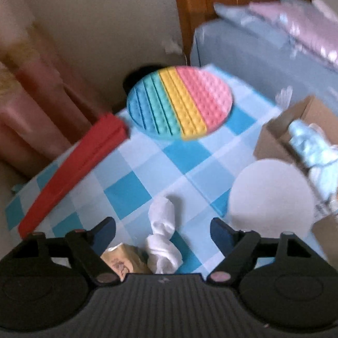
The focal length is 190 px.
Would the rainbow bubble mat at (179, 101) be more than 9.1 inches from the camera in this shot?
yes
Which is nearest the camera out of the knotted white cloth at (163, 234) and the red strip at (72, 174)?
the knotted white cloth
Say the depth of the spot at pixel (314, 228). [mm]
191 millimetres
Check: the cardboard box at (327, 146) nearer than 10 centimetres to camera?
no
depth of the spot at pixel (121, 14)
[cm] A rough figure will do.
70 centimetres
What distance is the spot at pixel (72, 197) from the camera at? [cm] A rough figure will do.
29 centimetres
